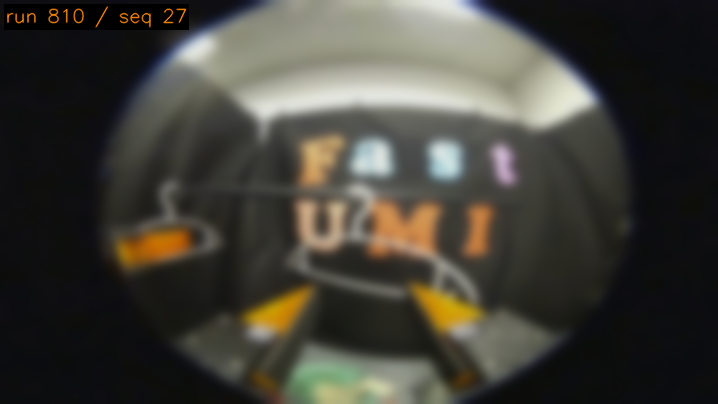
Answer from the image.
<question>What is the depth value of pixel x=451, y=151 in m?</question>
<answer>0.895</answer>
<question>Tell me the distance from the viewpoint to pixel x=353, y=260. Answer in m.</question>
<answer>0.951</answer>
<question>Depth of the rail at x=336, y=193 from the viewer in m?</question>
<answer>0.312</answer>
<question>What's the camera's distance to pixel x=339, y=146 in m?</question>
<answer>1.032</answer>
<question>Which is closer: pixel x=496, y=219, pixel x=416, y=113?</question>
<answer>pixel x=496, y=219</answer>
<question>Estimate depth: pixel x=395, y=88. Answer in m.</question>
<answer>1.089</answer>
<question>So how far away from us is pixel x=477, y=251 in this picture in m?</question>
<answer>0.792</answer>
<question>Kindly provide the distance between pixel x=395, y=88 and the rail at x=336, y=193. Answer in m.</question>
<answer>1.312</answer>
